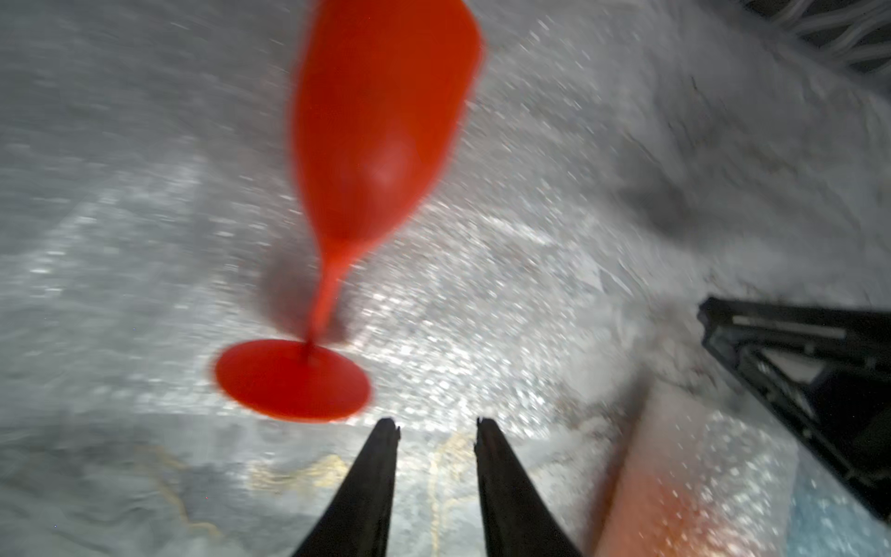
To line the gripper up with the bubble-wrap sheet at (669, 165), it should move 19 cm right and 4 cm up.
